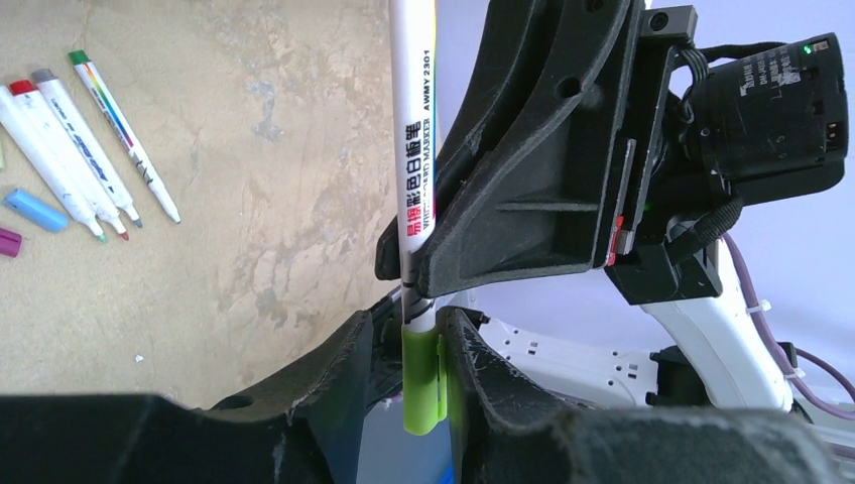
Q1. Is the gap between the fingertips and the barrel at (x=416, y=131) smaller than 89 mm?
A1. Yes.

